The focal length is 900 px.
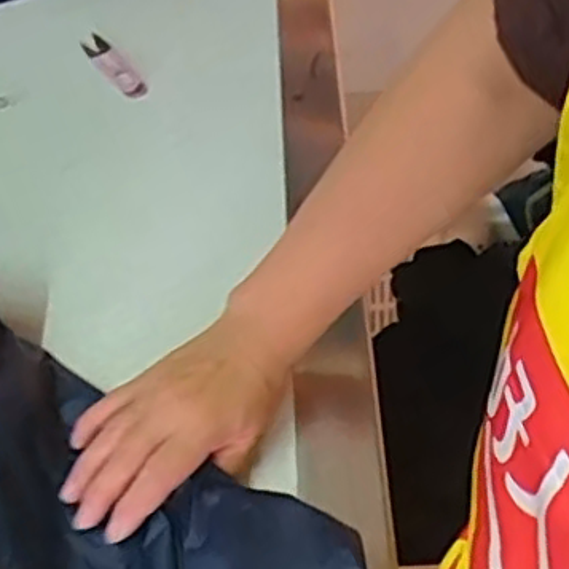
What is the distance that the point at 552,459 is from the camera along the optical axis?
257mm

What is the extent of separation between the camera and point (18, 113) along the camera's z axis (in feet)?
2.798

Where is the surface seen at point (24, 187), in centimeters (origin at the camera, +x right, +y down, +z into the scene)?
(-25.9, -9.5, 91.9)

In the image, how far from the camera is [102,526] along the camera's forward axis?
1.606 feet

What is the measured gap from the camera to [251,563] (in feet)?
1.467

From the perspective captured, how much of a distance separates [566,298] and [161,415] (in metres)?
0.280

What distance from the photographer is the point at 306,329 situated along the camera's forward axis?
0.510 meters

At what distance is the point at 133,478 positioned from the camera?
0.485m

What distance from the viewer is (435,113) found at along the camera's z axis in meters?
0.454

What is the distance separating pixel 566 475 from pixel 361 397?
0.989 feet

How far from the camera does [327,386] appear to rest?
554 millimetres

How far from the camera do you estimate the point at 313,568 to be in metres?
0.444

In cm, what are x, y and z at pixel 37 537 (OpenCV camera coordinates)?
(-14.0, 14.3, 50.0)

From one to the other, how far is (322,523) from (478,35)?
25.1 centimetres

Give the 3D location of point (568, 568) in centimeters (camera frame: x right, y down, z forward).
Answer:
(8.0, 8.0, 24.8)

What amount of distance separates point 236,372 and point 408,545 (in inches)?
5.44
